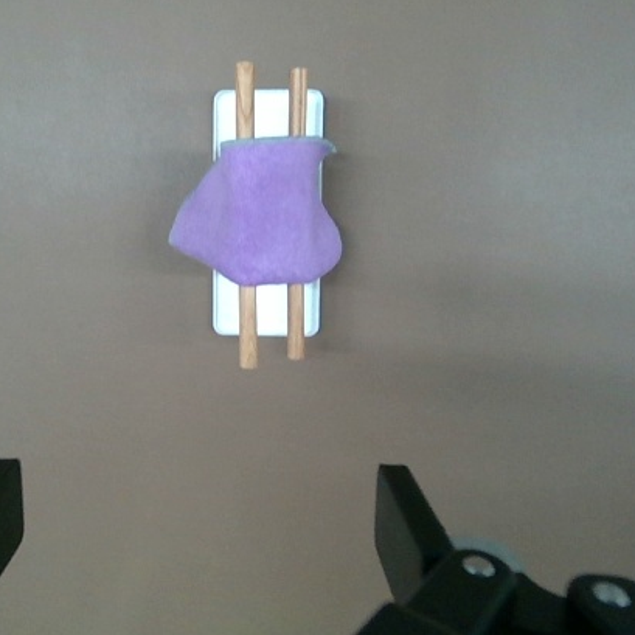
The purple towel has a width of 12.1 cm.
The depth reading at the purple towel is 46.5 cm.
